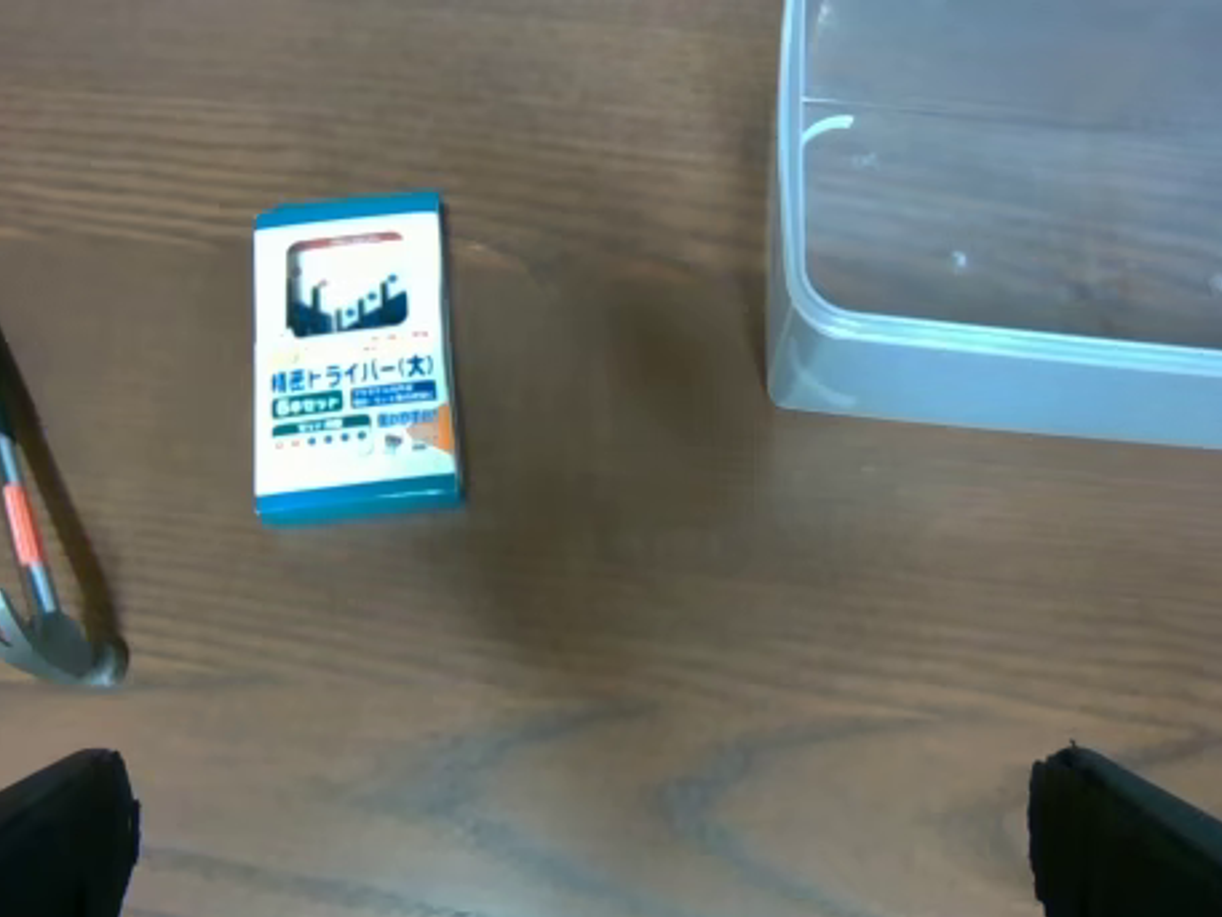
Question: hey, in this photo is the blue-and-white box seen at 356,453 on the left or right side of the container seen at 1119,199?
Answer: left

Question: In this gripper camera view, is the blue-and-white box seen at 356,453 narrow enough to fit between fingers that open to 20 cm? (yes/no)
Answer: yes

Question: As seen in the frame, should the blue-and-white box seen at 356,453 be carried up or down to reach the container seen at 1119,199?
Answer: up

